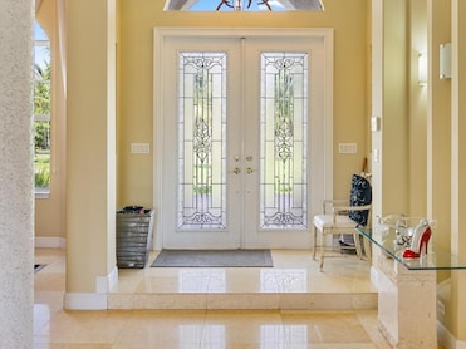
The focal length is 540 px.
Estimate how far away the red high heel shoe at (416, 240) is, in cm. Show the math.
Edges: (427, 221), (408, 259)
Actual span parallel to the image plane ≈ 27.3 cm
Span in the image = √((427 - 408)² + (259 - 221)²) = 42 px
Depth = focal length × actual span / span in the image = 540 × 27.3 / 42 = 351.0 cm
